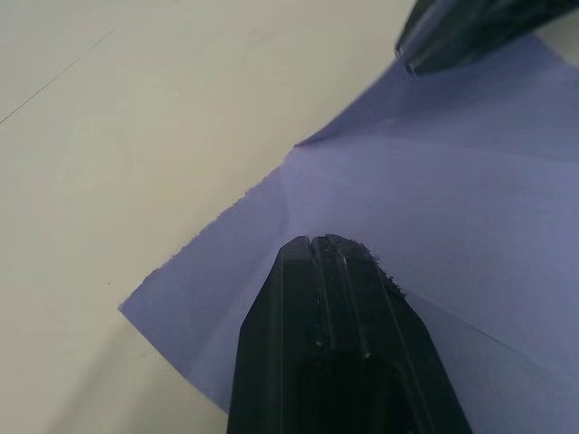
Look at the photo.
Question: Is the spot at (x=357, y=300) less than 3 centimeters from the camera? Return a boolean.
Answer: false

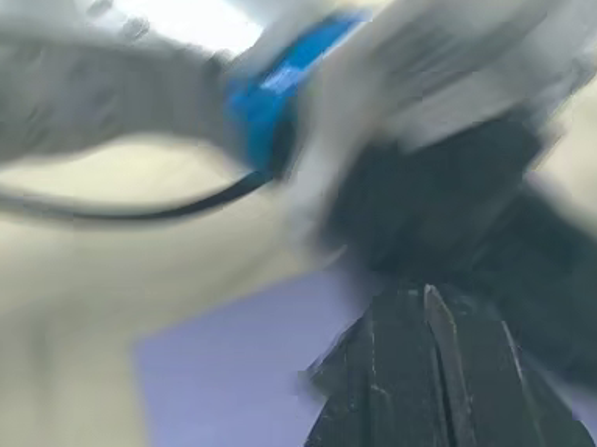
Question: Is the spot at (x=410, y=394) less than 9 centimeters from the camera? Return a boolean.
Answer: true

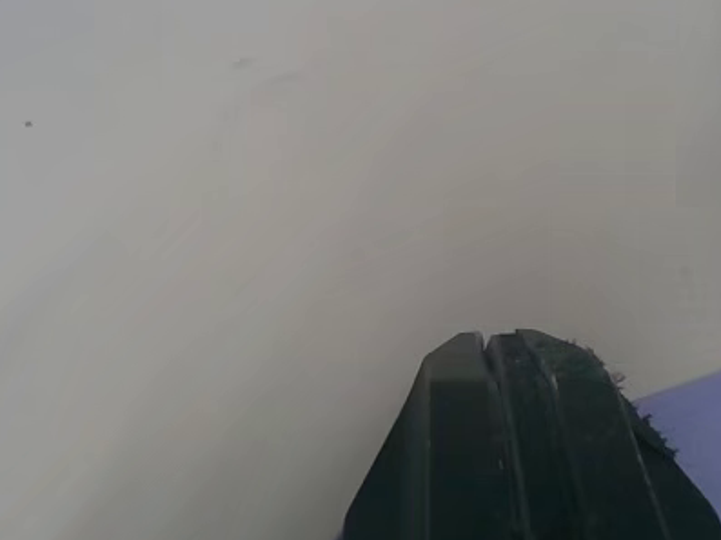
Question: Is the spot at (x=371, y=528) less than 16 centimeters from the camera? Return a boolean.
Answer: true

